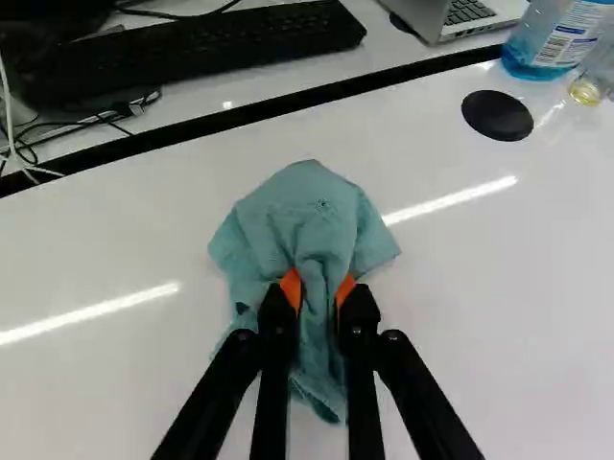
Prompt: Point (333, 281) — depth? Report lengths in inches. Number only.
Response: 5.2

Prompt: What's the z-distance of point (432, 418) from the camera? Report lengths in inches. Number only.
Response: 3.4

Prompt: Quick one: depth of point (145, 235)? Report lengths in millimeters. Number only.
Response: 228

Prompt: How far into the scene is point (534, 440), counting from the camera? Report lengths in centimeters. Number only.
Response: 16.3

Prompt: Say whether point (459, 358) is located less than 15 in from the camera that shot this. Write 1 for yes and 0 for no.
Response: 1

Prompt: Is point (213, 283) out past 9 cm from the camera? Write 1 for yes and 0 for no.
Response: 1

